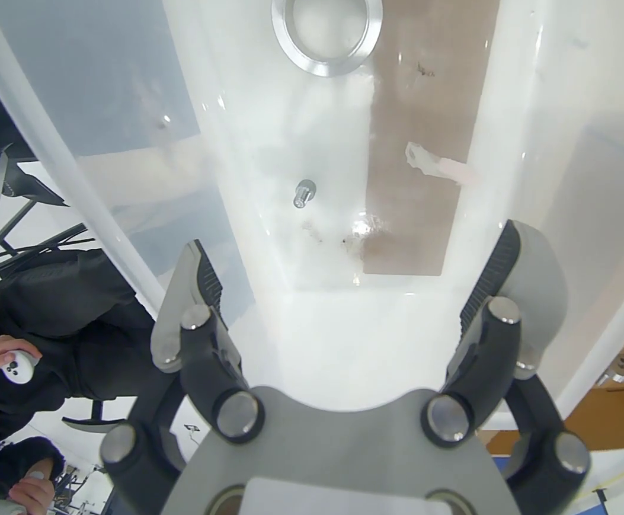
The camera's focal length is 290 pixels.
Depth-wise, pixel x=619, y=488 exceeds pixel x=595, y=170 by 255.9 cm.
The distance from the camera to pixel x=594, y=115 is 12.8 cm.
Measured from the camera, pixel x=555, y=462 is 6.0 cm away.
Looking through the camera, pixel x=428, y=94 is about 14.0 cm away.
From the lens, pixel x=618, y=72 is about 11.2 cm away.
